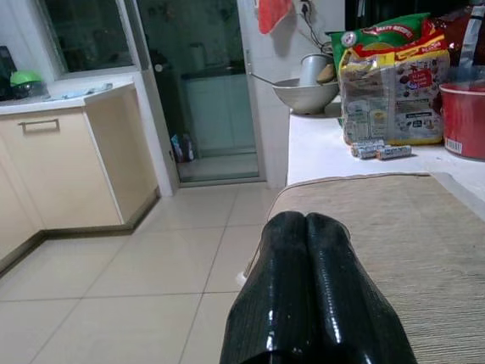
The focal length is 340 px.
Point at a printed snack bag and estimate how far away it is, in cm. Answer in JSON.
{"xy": [391, 97], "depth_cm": 48.4}
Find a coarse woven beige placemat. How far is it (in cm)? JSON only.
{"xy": [464, 293], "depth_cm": 22.4}
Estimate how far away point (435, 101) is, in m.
0.472
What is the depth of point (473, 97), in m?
0.400
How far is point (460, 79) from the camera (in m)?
0.499
